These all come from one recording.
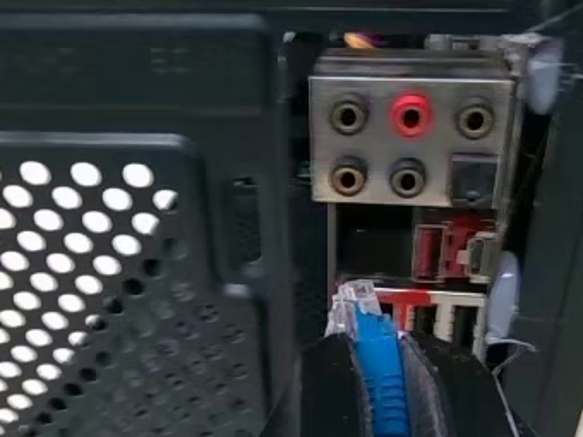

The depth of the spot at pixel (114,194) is 137 mm.
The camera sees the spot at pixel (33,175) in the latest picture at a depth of 137 mm.
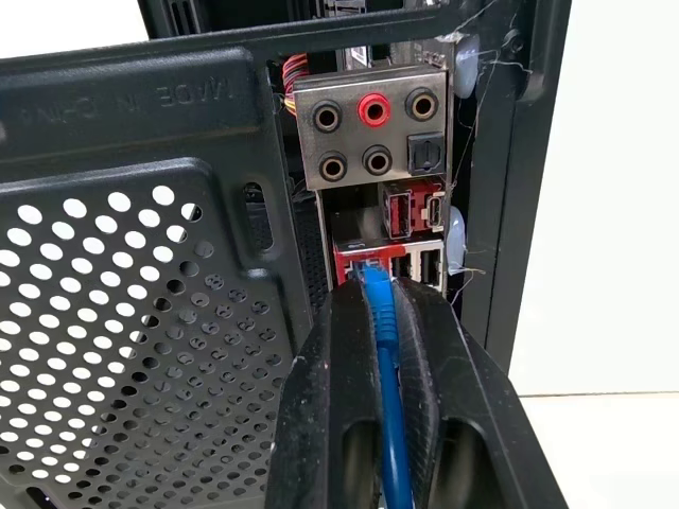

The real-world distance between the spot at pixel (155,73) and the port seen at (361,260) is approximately 70 mm.
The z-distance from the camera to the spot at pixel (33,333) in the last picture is 121 mm.
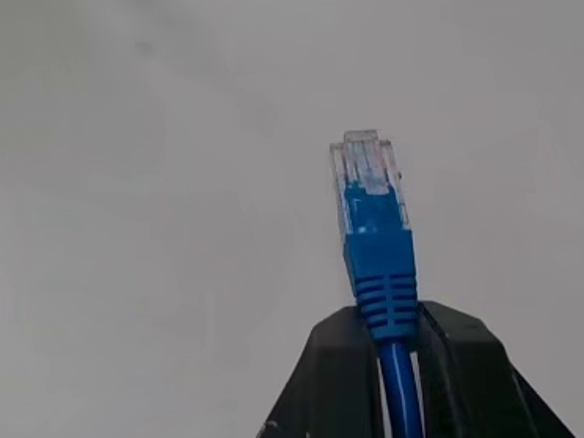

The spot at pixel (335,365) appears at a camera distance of 74 mm.
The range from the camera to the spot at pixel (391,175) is 147 mm.
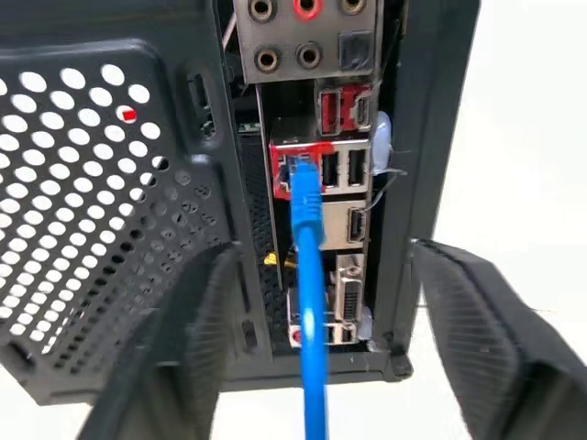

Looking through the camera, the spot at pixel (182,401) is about 64 mm away.
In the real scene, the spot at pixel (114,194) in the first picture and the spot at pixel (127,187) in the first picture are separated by 3 mm, point to point.
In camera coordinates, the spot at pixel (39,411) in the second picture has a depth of 136 mm.
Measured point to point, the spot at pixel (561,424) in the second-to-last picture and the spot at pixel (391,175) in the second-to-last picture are 88 mm apart.
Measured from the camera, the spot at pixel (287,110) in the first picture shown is 127 mm away.
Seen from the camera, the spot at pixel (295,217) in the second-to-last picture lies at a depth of 140 mm.
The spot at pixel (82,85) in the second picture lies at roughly 90 mm from the camera.
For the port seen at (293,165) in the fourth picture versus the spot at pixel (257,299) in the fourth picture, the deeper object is the spot at pixel (257,299) in the fourth picture.
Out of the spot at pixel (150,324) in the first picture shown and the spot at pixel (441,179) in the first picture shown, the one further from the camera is the spot at pixel (150,324) in the first picture shown.
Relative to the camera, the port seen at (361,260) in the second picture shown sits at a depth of 122 mm.
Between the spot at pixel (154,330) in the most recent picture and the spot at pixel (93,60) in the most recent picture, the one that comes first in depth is the spot at pixel (154,330) in the most recent picture.
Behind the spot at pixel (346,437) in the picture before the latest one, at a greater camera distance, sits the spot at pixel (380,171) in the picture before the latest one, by 78 mm.
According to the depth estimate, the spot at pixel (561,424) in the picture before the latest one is 66 mm from the camera.
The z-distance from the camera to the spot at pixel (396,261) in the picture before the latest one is 102 mm.
